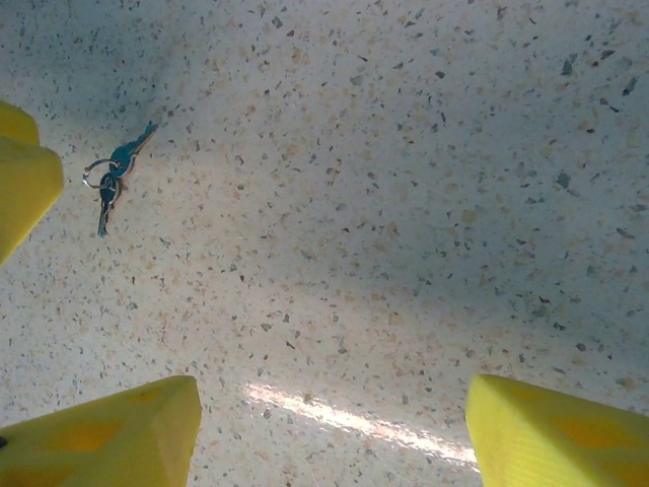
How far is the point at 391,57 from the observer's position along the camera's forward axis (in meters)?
0.129

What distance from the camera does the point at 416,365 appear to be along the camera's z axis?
130mm

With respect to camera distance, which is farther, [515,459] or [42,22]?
[42,22]

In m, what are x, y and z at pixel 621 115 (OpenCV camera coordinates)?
(0.079, -0.036, 0.106)

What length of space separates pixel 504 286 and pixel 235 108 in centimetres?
11.6

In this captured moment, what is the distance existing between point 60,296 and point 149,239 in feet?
0.230

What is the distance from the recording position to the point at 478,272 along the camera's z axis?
12.2 cm

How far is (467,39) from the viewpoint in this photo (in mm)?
120

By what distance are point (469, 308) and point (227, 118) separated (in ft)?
0.372

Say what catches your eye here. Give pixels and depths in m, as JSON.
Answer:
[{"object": "key", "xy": [111, 179], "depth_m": 0.182}]

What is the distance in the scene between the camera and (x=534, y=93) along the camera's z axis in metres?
0.113

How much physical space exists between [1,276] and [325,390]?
201mm

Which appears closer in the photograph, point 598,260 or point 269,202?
point 598,260

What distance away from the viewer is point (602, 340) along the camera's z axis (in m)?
0.109

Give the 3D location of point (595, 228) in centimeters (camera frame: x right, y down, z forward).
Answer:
(7.5, -0.5, 10.9)

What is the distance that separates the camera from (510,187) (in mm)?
117

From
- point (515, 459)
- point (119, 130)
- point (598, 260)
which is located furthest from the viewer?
point (119, 130)

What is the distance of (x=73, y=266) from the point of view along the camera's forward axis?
0.196 meters
